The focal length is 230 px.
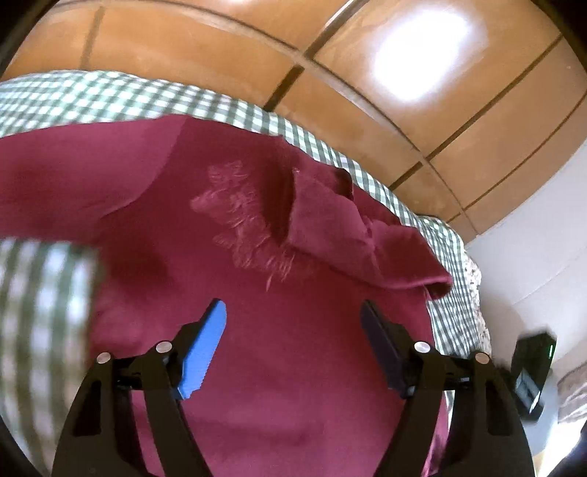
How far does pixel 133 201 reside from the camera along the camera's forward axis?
14.1cm

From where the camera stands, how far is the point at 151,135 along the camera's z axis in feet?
0.56

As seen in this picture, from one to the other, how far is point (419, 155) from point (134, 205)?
1.911 ft

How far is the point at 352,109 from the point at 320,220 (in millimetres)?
285

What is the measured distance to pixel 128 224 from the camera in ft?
0.43

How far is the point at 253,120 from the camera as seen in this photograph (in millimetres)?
300

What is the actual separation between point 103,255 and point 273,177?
182mm

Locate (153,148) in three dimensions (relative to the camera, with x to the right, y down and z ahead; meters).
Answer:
(-0.129, -0.090, 0.167)

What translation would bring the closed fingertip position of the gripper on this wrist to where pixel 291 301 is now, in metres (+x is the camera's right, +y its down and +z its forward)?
(-0.001, 0.010, 0.045)

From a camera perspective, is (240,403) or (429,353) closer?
(429,353)

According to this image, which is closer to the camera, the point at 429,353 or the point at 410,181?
the point at 429,353

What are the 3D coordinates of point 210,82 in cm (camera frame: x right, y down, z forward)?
(-13.8, -27.6, 29.0)

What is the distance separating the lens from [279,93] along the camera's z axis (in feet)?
1.09

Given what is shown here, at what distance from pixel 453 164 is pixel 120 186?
2.352 feet

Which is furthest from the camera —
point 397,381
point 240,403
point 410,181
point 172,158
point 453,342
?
point 410,181

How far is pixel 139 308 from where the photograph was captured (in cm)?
10.8

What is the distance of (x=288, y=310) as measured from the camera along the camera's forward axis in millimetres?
169

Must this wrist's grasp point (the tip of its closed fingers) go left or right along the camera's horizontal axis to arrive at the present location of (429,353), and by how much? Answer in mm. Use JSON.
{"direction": "right", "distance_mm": 51}

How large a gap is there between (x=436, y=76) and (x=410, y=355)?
505mm

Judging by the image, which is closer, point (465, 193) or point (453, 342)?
point (453, 342)

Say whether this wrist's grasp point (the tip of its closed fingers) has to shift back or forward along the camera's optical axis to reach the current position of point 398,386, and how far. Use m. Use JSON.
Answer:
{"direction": "back", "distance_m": 0.069}

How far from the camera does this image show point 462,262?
0.63m

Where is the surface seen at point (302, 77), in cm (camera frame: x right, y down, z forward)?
(1.8, -28.8, 30.9)

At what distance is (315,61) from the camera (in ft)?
0.94

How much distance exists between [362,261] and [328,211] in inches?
2.72

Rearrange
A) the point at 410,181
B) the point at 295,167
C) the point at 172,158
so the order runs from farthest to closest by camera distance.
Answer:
1. the point at 410,181
2. the point at 295,167
3. the point at 172,158

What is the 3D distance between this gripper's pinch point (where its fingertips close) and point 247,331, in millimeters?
40
